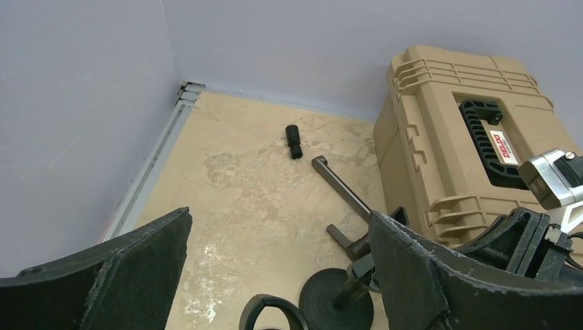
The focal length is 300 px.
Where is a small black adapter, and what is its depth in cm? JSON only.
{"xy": [294, 141], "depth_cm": 59.2}
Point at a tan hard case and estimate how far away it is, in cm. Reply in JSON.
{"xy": [474, 151], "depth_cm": 35.9}
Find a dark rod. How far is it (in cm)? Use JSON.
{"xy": [340, 185], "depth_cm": 54.5}
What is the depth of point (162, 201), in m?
0.50
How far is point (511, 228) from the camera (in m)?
0.21
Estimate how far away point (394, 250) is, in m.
0.11
